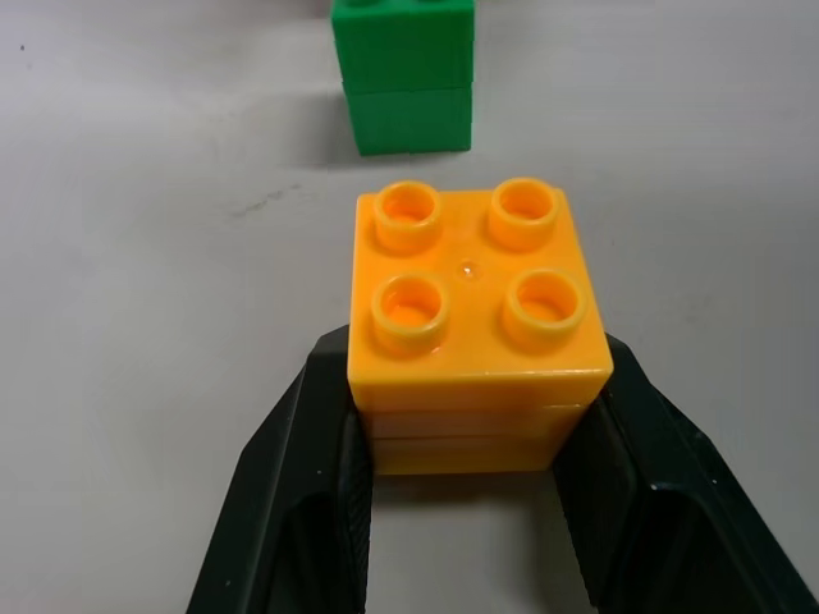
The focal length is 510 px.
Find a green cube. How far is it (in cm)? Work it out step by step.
Position in the image: (402, 45)
Edge pixels: (337, 46), (472, 46)
Size in pixels = 472 - 337 = 135 px
True size ≈ 2.9 cm
Distance from the camera = focal length × true size / size in pixels = 510 × 2.9 / 135 = 11.0 cm
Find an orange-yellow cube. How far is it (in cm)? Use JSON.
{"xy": [476, 319], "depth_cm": 6.8}
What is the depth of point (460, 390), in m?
0.064
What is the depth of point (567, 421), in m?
0.073
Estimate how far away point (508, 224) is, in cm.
7.4
